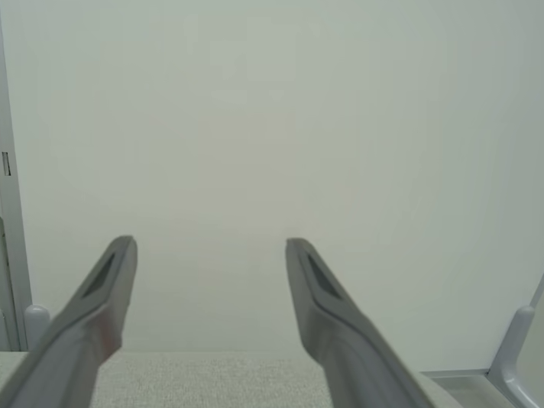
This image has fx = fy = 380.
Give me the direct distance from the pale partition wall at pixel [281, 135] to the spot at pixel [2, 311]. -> ~53.1 cm
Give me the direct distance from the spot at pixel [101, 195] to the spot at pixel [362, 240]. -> ~43.0 cm
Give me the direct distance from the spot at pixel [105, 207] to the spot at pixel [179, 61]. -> ~23.9 cm
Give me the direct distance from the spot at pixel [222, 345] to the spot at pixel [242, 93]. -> ~42.8 cm
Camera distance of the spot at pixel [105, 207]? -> ~54.1 cm
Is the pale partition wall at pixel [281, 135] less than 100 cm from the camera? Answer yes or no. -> yes
